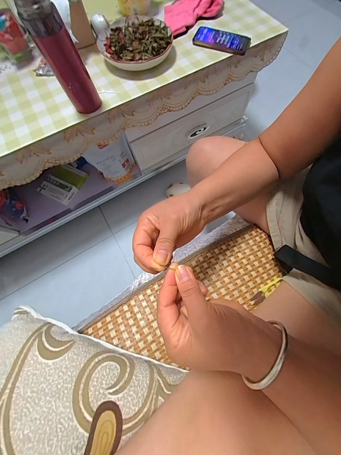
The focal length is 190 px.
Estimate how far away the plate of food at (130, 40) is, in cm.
55.6
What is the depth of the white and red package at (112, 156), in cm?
74.0
